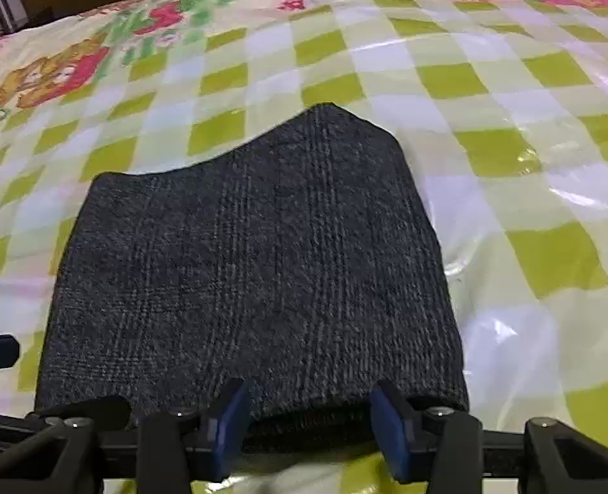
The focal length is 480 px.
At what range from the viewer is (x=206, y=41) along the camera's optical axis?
58.5cm

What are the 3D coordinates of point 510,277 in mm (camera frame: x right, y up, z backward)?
(114, -16, -244)

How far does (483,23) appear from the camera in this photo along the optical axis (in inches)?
19.14

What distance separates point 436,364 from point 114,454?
13.1cm

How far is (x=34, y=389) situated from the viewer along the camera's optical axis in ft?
0.86

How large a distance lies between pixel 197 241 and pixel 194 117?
23.1 cm

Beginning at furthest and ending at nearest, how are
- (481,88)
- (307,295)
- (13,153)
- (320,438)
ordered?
1. (13,153)
2. (481,88)
3. (307,295)
4. (320,438)

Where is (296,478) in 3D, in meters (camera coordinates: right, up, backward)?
(-0.003, -0.098, -0.185)

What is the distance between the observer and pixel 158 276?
257mm

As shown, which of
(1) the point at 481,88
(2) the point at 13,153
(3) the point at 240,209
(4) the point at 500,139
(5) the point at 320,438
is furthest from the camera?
(2) the point at 13,153

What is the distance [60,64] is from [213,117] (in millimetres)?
546

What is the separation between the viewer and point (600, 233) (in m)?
0.25

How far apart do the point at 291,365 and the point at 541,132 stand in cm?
27.4

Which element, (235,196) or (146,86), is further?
(146,86)

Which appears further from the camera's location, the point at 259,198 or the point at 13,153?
the point at 13,153

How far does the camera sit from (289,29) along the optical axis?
537mm

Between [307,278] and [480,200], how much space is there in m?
0.13

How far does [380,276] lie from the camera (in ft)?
0.74

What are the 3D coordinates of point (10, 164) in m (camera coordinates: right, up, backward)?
(-0.361, 0.107, -0.498)

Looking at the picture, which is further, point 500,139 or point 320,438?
point 500,139

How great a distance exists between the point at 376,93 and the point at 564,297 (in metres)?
0.25

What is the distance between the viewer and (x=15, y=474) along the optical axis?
0.06 metres

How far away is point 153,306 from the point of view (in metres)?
0.25
